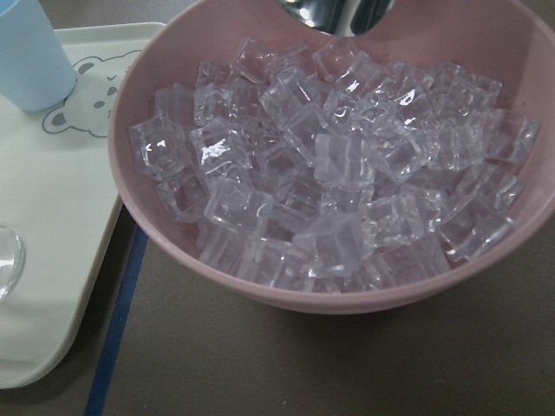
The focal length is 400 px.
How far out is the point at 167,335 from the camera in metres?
0.227

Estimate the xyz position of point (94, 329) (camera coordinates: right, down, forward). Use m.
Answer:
(-0.107, 0.070, 0.235)

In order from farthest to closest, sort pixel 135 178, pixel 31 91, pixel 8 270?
1. pixel 31 91
2. pixel 8 270
3. pixel 135 178

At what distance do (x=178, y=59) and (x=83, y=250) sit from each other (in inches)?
5.41

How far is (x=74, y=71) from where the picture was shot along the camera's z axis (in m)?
0.354

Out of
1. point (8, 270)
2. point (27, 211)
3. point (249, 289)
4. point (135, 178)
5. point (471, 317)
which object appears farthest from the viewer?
point (27, 211)

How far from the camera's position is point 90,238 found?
26.8cm

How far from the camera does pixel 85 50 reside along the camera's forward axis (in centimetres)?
37.9

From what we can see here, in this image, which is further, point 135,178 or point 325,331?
point 325,331

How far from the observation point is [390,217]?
0.559 ft

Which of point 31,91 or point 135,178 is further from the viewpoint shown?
point 31,91

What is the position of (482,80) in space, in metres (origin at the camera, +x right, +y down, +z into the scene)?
(0.107, -0.068, 0.211)

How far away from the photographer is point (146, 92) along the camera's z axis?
0.209 m

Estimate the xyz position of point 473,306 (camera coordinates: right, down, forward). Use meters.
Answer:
(0.103, 0.051, 0.212)

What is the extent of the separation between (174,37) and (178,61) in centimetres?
1.2

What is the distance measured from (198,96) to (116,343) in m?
0.147

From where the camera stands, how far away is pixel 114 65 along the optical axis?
361 mm

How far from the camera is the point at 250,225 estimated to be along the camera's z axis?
17.7 centimetres

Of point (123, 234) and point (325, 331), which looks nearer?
point (325, 331)

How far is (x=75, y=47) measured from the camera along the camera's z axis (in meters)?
0.384

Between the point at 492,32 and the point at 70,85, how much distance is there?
12.66 inches

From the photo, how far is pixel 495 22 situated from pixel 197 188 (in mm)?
168

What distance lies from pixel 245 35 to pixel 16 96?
0.209 meters
